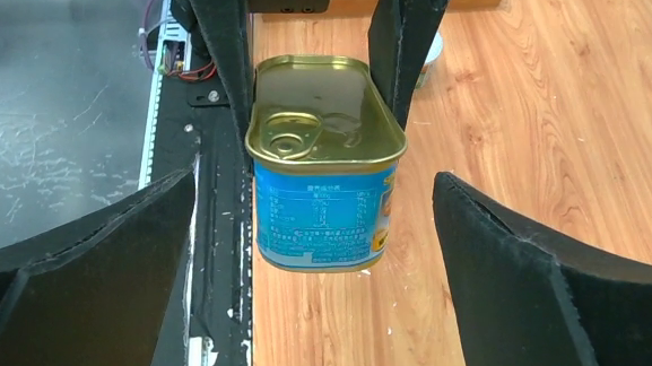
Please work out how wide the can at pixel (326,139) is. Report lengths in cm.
Roughly 4.6 cm
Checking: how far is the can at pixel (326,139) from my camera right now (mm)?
Roughly 151 mm
